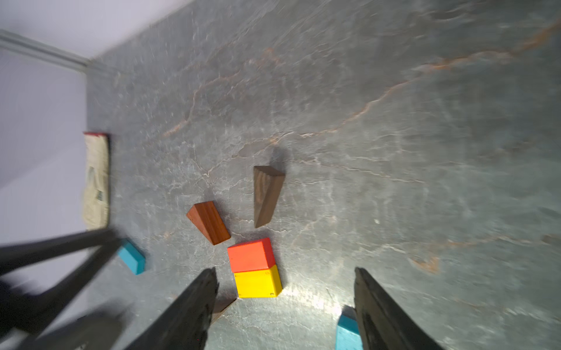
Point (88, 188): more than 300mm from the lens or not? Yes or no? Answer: yes
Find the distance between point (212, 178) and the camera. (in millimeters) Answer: 281mm
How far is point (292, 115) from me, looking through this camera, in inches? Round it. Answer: 8in
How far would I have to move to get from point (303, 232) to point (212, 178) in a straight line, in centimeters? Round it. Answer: 15cm
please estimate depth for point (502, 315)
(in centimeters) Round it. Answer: 14cm
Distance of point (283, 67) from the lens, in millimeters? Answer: 220mm
